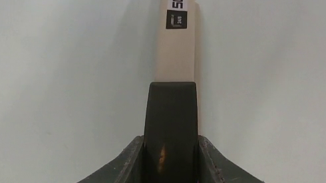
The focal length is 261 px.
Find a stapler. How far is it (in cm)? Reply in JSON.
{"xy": [175, 45], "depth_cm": 16.9}
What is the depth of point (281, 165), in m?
0.196
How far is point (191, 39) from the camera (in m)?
0.170
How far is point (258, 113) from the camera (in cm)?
19.8
